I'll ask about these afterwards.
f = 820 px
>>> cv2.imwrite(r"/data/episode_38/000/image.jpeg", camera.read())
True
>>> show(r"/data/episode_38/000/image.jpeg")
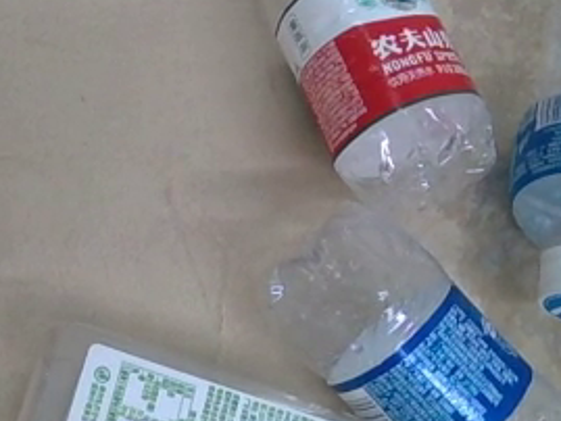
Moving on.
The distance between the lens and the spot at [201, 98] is 13.9 inches.
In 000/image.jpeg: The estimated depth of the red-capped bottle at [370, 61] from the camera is 12.5 inches.
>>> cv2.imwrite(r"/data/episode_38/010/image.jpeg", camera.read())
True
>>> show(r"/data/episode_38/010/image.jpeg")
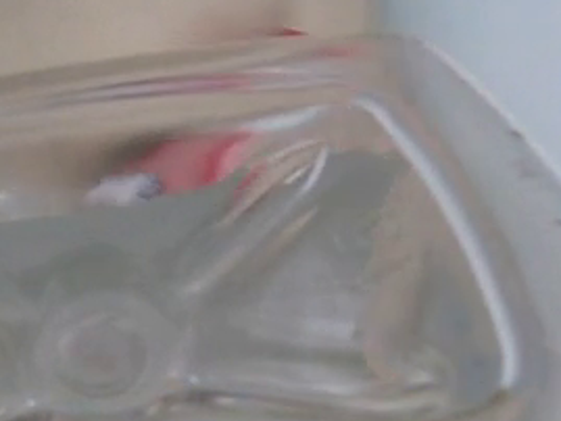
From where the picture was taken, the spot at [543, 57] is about 25.7 inches away.
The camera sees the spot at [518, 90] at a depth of 26.8 inches.
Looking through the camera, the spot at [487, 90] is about 27.4 inches away.
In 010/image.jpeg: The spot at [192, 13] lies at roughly 14.8 inches from the camera.
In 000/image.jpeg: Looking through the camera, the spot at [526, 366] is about 11.8 inches away.
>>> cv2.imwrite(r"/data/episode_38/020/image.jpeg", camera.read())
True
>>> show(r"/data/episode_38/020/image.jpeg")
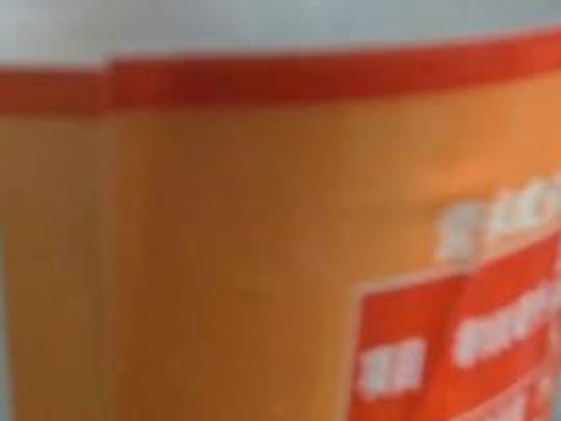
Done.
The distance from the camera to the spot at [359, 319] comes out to 2.0 inches.
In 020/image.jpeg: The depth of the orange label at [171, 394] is 1.9 inches.
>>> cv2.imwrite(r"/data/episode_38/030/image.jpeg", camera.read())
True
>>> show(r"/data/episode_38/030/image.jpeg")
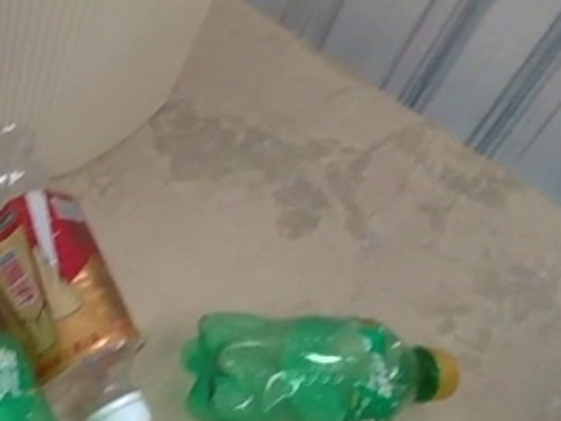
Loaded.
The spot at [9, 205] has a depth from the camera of 15.5 inches.
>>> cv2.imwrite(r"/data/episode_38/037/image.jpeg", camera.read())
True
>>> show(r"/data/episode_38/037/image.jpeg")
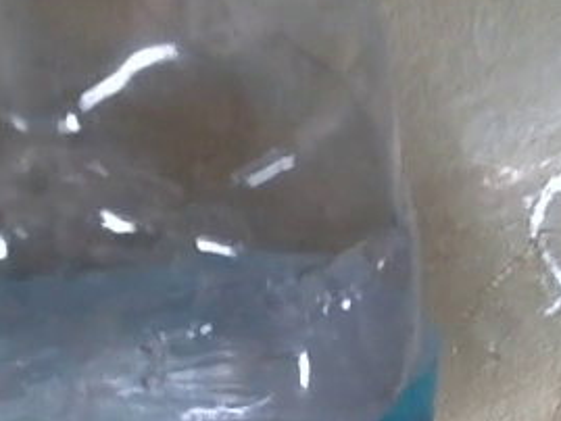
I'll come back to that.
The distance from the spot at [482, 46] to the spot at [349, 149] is 0.8 inches.
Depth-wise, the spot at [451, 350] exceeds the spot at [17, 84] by 0.9 inches.
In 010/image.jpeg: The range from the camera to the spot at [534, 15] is 24.9 inches.
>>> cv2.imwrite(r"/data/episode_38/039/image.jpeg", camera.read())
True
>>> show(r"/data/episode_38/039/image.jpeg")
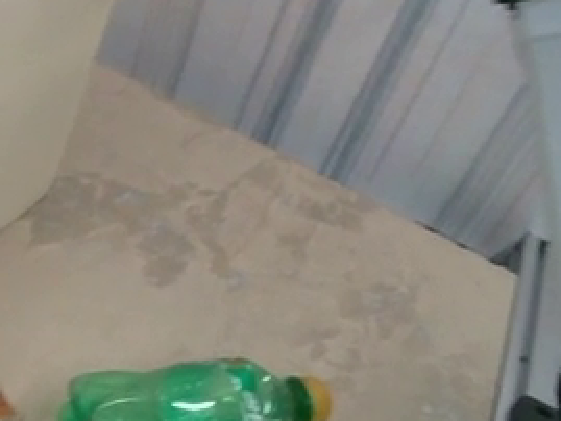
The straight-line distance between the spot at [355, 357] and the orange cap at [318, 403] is 3.7 inches.
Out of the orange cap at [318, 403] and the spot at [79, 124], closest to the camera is the orange cap at [318, 403].
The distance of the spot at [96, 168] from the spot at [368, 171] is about 11.0 inches.
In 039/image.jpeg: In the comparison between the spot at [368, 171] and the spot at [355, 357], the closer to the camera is the spot at [355, 357].
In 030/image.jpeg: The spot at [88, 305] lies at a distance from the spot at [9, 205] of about 2.6 inches.
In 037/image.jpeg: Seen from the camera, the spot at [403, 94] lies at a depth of 4.1 inches.
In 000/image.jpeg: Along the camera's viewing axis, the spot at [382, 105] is 12.3 inches out.
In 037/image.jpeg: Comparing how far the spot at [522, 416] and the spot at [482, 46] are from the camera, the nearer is the spot at [482, 46].
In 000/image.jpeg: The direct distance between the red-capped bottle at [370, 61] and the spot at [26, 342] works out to 6.5 inches.
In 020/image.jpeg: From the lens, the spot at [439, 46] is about 1.9 inches away.
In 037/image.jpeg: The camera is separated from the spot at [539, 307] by 4.6 inches.
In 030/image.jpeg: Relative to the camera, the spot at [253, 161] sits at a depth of 23.5 inches.
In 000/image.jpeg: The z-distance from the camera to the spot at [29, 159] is 12.3 inches.
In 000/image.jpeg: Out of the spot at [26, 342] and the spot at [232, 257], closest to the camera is the spot at [26, 342].
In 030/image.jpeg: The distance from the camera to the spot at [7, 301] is 15.3 inches.
